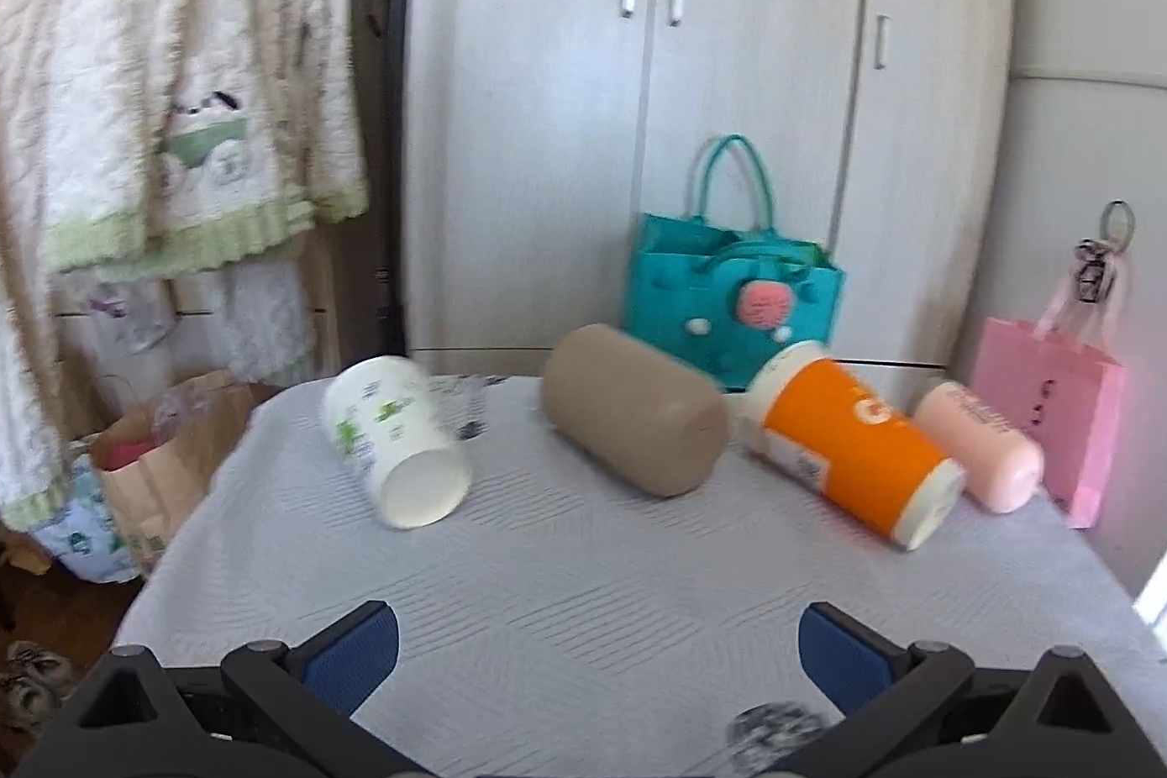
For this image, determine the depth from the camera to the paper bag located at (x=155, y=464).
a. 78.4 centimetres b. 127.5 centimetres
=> a
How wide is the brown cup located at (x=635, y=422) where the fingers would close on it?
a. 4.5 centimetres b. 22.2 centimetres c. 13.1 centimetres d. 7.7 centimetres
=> d
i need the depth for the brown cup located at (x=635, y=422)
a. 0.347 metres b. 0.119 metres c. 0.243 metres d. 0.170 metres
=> a
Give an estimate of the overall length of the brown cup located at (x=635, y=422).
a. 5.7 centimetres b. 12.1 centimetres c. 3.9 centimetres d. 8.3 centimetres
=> b
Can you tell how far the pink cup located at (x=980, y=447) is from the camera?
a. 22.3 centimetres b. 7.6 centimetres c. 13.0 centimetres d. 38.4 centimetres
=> d
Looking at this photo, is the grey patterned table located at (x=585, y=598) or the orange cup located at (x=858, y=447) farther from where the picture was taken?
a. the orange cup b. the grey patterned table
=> a
